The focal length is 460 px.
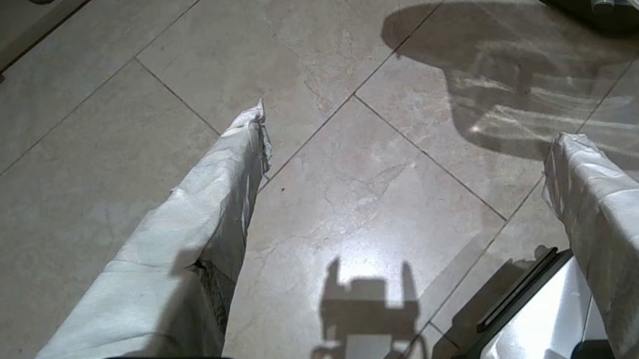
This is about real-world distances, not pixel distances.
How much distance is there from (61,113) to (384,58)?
1.906 ft

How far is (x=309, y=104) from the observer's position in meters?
0.824

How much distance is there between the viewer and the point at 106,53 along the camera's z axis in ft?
2.857

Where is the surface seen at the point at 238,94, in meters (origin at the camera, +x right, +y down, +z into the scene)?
(-0.144, -0.153, 0.838)

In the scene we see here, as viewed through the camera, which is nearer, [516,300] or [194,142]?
[516,300]

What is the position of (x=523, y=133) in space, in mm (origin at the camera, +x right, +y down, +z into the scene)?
(358, -80, 780)

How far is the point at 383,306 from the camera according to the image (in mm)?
737

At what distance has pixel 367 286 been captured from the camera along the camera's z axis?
74.6cm

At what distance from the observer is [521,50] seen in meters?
0.813

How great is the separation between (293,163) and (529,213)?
16.13 inches

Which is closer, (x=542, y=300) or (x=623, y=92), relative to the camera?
(x=542, y=300)

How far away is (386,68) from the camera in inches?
32.60

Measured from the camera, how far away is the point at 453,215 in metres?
0.759

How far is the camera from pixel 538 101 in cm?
78.9

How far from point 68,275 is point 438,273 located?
60.2 centimetres

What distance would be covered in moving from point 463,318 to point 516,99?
1.285ft

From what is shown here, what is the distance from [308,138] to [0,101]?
55.3 centimetres

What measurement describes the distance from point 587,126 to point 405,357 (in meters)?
0.508

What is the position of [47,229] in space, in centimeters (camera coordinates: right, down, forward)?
(-45.1, 8.2, 81.8)

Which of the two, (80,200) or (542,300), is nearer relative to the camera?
(542,300)

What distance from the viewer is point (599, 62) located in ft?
2.606
